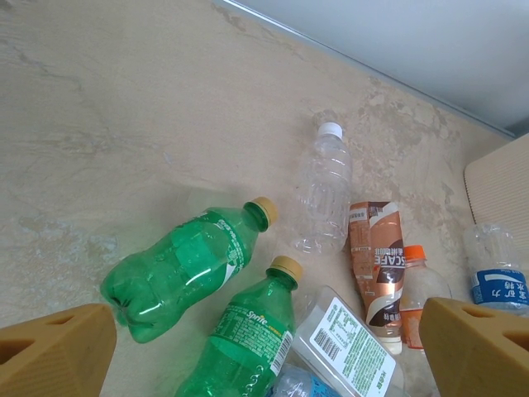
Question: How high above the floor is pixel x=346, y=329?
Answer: It's 1.6 inches up.

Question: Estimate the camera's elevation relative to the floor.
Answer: The camera is at 11.5 inches.

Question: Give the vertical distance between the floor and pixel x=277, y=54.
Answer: Its height is 0.0 inches.

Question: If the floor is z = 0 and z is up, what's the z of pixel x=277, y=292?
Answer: It's 1.9 inches up.

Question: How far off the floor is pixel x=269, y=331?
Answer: It's 2.4 inches up.

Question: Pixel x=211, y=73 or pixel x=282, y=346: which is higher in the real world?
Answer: Pixel x=282, y=346 is higher.

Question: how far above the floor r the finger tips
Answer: The drop is 8.0 inches.

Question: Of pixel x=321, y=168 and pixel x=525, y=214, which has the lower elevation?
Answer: Pixel x=321, y=168 is lower.

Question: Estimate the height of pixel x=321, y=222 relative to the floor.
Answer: It's 2.3 inches up.

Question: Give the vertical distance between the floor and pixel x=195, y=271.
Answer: It's 2.3 inches up.

